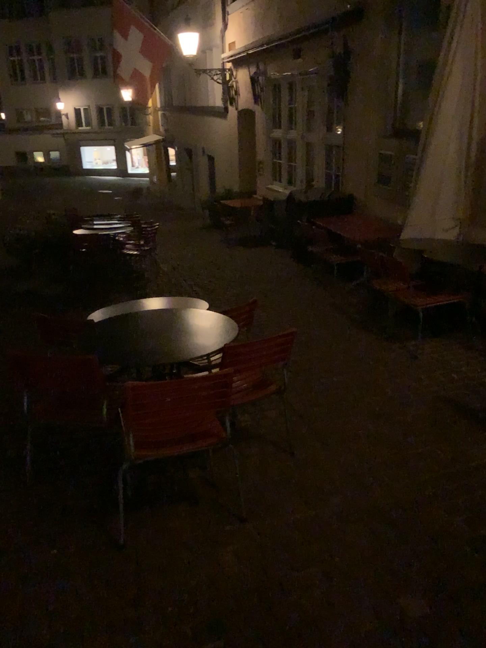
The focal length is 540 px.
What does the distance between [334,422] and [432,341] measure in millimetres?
1561

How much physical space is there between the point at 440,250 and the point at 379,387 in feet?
5.08

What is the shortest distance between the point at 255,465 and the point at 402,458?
0.77m

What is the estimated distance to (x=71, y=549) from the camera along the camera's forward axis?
87.6 inches

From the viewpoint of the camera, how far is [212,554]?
2180 millimetres

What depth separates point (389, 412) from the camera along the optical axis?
10.9ft

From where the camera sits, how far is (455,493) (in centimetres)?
249

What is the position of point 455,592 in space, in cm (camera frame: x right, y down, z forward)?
(78, 101, 197)

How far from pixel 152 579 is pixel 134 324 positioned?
47.9 inches

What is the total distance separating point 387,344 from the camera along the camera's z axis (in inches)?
174

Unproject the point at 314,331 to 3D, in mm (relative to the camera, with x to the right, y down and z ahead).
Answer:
(646, 132, 4836)

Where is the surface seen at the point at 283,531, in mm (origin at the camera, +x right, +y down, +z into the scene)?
(179, 922, 2312)

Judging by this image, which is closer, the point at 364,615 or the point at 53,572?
the point at 364,615

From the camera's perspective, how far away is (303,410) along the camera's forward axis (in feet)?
11.2

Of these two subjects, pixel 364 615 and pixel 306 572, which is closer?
pixel 364 615

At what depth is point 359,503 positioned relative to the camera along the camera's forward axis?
2488mm

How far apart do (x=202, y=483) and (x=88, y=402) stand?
2.24 ft

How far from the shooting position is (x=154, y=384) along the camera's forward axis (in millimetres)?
2021

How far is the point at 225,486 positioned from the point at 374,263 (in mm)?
2577

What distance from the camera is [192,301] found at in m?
3.15
